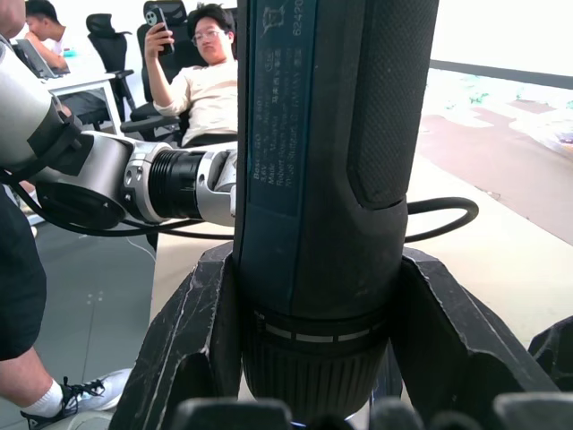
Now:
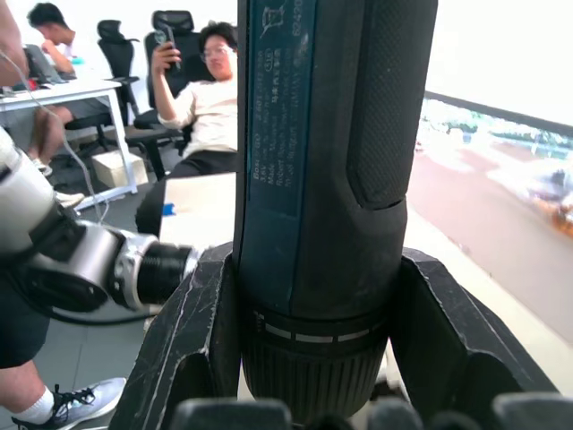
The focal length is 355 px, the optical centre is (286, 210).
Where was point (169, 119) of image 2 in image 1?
[165, 106]
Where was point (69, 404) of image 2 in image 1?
[79, 396]
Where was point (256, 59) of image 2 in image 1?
on the gripper
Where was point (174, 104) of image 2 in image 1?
[169, 89]
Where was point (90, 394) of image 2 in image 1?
[100, 386]
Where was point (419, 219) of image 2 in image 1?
[441, 171]
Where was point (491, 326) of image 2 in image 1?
on the gripper
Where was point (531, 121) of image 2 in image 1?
[547, 78]
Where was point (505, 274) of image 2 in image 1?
[545, 216]
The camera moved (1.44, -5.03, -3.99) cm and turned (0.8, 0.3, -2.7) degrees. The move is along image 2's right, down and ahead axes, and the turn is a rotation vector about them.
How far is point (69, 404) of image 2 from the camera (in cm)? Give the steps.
In image 1: (79, 396)
Lens distortion: small
Corrected for the turn = (79, 396) rotated by (-0.8, -0.3, 2.7) degrees = (66, 393)
Disparity in y = 393 − 404 = -11 px
Pixels from centre = 393 − 210 = 183 px
Depth = (focal length × move down − pixels from centre × move ahead) / disparity = (355 × (-5.03) − 183 × (-3.99)) / (-11) = (-1785.65 − (-730.17)) / (-11) = -1055.48 / (-11) = 96.0 cm
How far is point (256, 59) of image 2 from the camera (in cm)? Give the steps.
In image 1: it moves with the camera, so can't triangulate
Estimated depth ≈ 6.2 cm
